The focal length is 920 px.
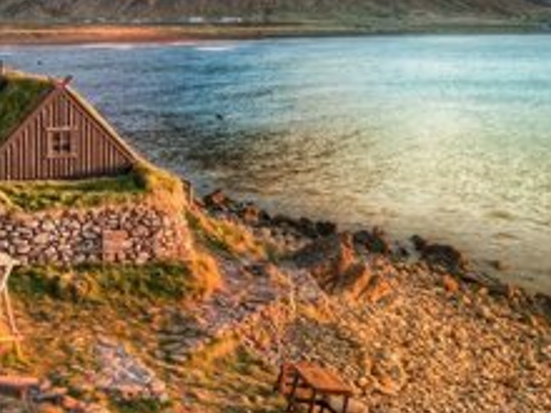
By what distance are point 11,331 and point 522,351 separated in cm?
1433

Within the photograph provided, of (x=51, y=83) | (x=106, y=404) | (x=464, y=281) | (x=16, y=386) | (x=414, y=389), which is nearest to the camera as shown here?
(x=16, y=386)

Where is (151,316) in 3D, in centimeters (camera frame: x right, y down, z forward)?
(-323, 282, 2403)

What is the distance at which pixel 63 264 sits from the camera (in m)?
25.8

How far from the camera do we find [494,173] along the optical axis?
5483 cm

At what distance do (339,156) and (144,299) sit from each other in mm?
34997

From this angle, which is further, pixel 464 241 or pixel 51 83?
pixel 464 241

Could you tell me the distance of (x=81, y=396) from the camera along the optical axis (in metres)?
18.2

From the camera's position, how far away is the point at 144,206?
87.2ft

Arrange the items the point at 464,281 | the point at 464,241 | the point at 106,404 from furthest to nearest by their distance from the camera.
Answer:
the point at 464,241
the point at 464,281
the point at 106,404

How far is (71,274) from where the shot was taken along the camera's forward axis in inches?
990

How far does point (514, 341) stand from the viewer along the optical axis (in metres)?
28.1

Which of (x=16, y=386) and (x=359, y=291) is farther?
(x=359, y=291)

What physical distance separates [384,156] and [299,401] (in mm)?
40556

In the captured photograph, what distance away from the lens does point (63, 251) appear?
84.6ft

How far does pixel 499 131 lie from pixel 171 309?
51199 mm

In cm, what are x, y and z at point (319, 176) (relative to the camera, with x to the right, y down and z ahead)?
(233, -173, 5223)

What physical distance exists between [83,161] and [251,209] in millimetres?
14203

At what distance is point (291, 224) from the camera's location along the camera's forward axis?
131ft

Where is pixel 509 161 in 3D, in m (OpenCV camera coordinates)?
(14.08, -2.91, 58.82)

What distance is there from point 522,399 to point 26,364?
11.8 meters

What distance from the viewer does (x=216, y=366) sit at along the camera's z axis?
2199cm
